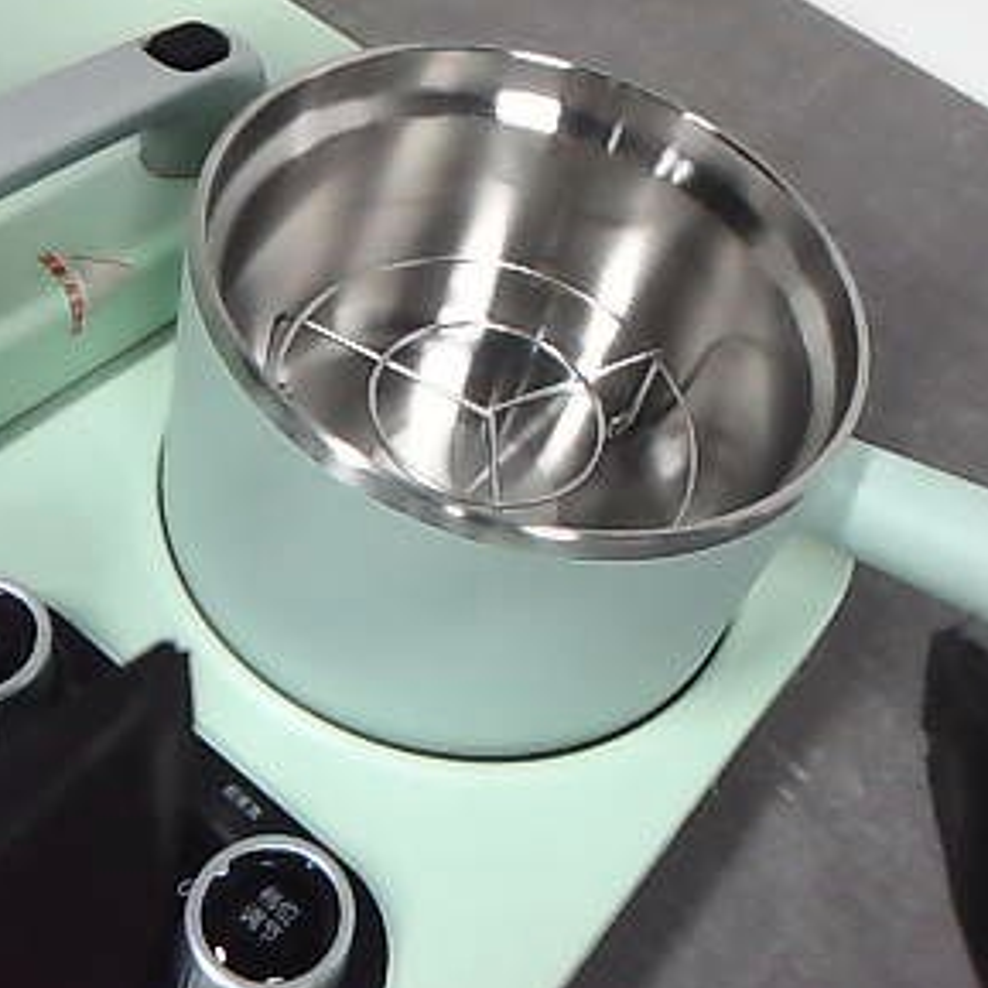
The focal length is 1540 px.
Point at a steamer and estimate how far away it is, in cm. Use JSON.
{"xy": [466, 569], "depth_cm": 30.1}
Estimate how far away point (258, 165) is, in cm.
35.5
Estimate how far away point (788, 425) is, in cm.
35.5
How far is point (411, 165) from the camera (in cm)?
39.2
